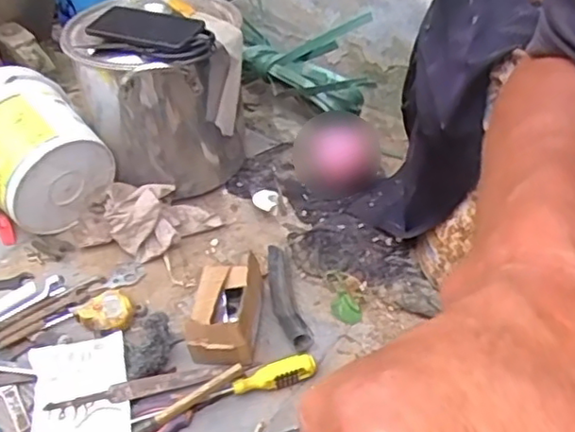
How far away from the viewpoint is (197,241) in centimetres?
94.9

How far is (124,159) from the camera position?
0.98m

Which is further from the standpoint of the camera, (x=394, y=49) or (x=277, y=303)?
(x=394, y=49)

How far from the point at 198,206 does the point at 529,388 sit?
87.4cm

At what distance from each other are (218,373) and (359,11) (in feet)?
2.17

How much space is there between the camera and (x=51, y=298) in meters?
0.84

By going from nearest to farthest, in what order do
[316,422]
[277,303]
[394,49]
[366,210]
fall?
[316,422] < [277,303] < [366,210] < [394,49]

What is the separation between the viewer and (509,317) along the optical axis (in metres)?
0.16

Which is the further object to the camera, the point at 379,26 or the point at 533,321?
the point at 379,26

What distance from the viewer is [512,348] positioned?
0.484 ft

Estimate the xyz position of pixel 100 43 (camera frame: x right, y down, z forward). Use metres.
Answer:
(-0.256, -0.235, 0.838)

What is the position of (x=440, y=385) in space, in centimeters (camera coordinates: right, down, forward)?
(3.4, 3.7, 13.8)

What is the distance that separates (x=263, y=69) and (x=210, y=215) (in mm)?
331

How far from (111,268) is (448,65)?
549 millimetres

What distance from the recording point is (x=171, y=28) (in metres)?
0.83

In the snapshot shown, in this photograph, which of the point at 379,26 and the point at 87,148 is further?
the point at 379,26

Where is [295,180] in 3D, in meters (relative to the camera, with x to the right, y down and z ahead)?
(0.013, -0.061, 1.048)

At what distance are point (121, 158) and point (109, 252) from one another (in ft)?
0.51

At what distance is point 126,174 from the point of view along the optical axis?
3.224ft

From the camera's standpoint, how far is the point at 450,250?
823mm

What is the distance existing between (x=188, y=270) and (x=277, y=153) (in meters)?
0.31

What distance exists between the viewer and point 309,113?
122.5cm

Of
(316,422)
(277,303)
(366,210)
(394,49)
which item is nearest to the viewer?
(316,422)
